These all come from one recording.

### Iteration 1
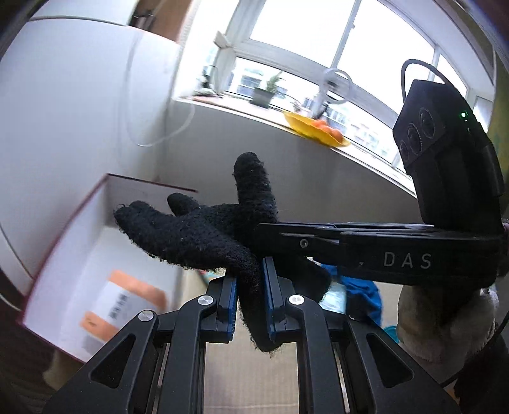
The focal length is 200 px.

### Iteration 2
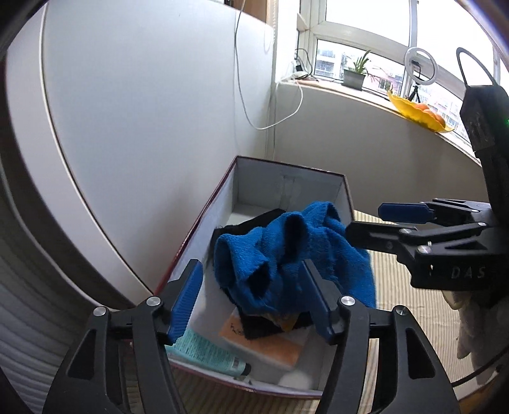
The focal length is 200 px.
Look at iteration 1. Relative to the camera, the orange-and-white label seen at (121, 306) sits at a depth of 0.219 m.
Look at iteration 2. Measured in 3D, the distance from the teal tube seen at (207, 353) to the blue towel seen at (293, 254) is 0.126 m.
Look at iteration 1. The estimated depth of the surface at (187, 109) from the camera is 0.571 m.
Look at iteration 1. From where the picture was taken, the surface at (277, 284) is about 0.089 m away.
